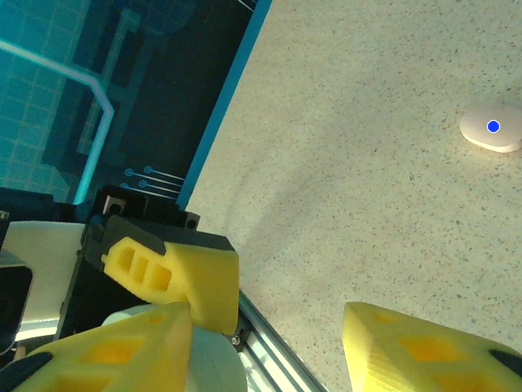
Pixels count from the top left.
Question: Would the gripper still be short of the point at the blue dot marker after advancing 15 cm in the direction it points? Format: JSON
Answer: {"estimate": true}

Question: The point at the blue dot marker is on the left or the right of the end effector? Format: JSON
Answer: {"estimate": "right"}

